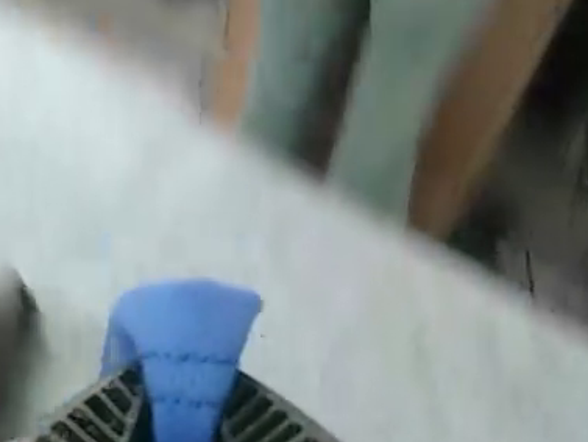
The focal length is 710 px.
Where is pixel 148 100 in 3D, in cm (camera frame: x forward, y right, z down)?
(57.6, -11.9, -9.8)

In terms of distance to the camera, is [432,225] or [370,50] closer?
[370,50]

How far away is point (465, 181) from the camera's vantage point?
143.1 cm

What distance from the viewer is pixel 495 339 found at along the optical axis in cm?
46.9

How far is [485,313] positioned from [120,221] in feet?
0.84

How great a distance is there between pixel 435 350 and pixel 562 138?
1456 mm

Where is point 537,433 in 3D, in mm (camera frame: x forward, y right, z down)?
(430, 143, 126)

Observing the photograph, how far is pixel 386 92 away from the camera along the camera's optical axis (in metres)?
1.08

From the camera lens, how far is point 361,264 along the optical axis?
19.44 inches

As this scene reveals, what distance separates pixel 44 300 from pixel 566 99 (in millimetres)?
1595

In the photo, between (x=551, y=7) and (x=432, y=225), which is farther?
(x=432, y=225)

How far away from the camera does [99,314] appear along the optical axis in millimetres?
442

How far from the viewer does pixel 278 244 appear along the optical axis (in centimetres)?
49.6

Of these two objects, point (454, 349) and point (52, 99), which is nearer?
point (454, 349)

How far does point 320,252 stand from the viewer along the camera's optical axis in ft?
1.63

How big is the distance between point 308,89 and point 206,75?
2.232ft

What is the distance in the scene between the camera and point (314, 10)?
1.06 m
